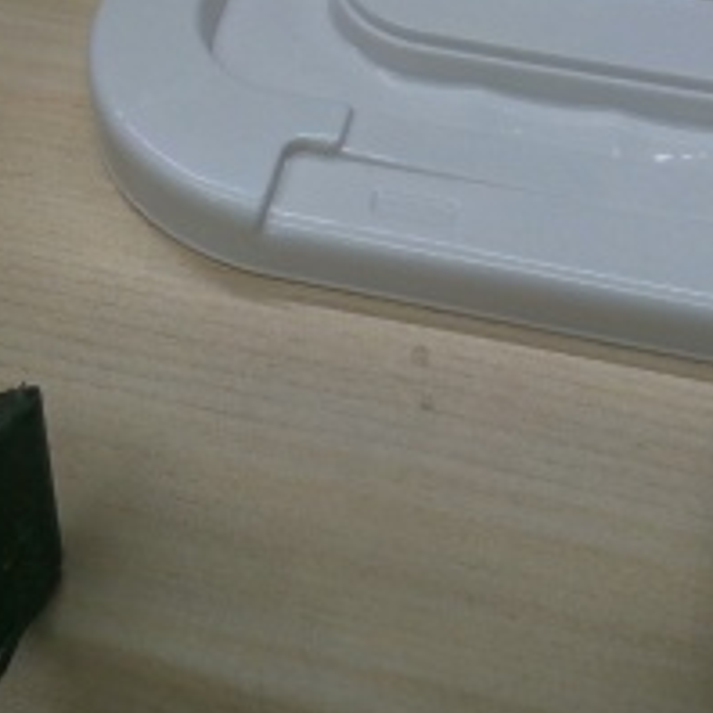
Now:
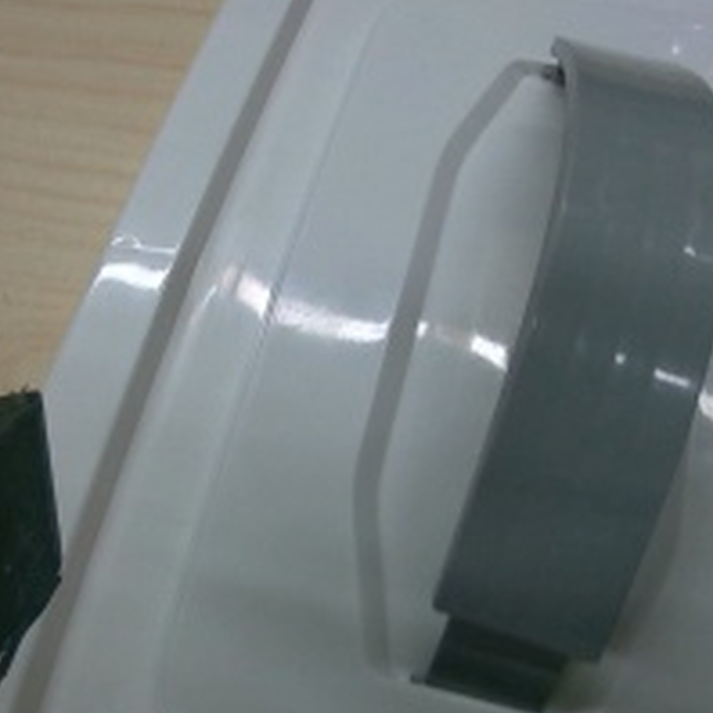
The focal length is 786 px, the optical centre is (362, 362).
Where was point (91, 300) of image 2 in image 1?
out of view
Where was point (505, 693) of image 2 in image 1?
out of view
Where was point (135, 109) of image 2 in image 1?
out of view
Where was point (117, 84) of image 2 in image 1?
out of view
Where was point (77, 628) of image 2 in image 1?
out of view
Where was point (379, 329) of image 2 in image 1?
out of view
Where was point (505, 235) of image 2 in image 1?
out of view
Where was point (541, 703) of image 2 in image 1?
out of view
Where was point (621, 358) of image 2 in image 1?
out of view
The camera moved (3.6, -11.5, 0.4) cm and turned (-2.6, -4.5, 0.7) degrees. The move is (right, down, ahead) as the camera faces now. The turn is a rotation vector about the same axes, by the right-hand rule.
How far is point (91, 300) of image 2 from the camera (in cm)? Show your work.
Same point in image 1: out of view, so can't triangulate
Depth ≈ 15.1 cm
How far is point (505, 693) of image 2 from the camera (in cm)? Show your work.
Same point in image 1: out of view, so can't triangulate
Depth ≈ 11.2 cm
